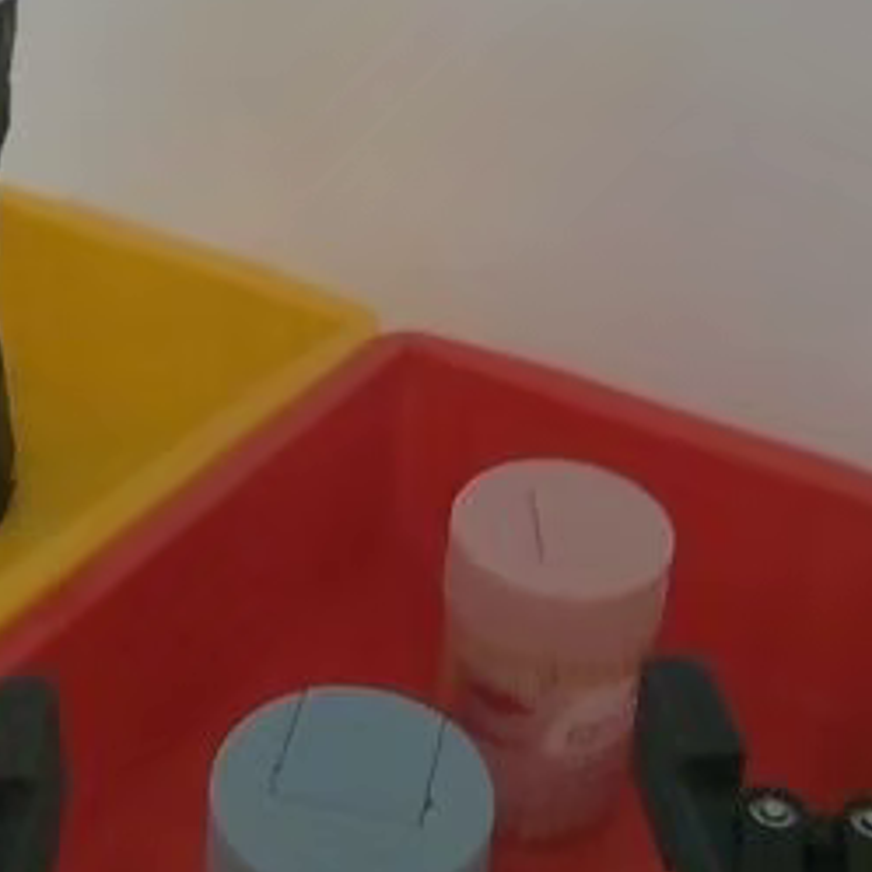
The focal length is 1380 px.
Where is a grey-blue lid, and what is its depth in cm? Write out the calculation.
Position in the image: (348, 800)
Endpoints: (208, 835), (488, 835)
Size in the image = 488 - 208 = 280 px
True size ~ 5.0 cm
Distance = focal length * true size / size in the image = 1380 * 5.0 / 280 = 24.6 cm
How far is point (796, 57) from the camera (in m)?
0.401
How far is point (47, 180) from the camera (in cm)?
58.7
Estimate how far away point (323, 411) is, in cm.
40.4
